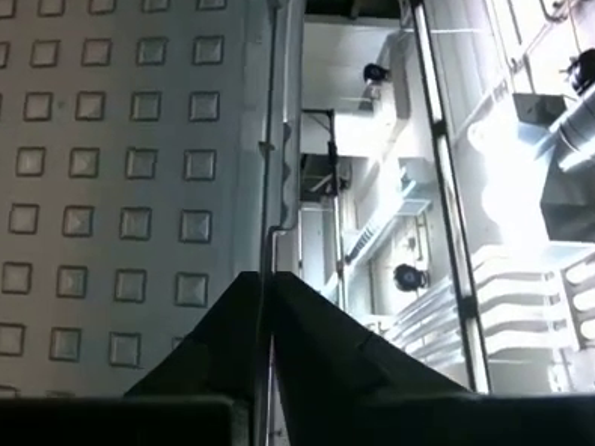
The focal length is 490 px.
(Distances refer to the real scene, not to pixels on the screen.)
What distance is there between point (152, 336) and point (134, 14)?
0.10 meters

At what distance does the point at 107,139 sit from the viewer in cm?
14.1

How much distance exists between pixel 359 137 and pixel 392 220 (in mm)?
1301

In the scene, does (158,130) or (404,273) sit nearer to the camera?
(158,130)

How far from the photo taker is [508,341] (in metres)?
3.03

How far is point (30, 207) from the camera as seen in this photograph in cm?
13.7

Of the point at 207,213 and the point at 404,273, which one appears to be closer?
the point at 207,213

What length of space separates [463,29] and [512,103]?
1.20 m

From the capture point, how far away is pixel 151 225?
0.450 feet

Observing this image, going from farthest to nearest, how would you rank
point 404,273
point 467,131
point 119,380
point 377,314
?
point 377,314, point 404,273, point 467,131, point 119,380

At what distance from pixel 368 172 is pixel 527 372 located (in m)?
2.60

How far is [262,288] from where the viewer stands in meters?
0.10

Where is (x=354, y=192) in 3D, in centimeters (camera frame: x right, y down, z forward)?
(57.2, -32.4, 524.1)

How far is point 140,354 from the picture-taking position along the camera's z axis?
0.13m

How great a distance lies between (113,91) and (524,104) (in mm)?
3096

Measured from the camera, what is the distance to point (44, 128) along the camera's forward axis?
14.1cm

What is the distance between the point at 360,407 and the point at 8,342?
11.5cm

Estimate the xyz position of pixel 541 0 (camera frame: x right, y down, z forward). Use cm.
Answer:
(150.7, -139.0, 325.5)

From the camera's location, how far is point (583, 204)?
107.25 inches

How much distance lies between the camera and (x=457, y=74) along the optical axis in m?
3.67

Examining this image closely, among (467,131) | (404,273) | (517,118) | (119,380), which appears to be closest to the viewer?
(119,380)

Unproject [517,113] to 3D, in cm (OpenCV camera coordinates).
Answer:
(117.4, -59.3, 282.3)

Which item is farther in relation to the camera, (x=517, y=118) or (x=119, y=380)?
(x=517, y=118)
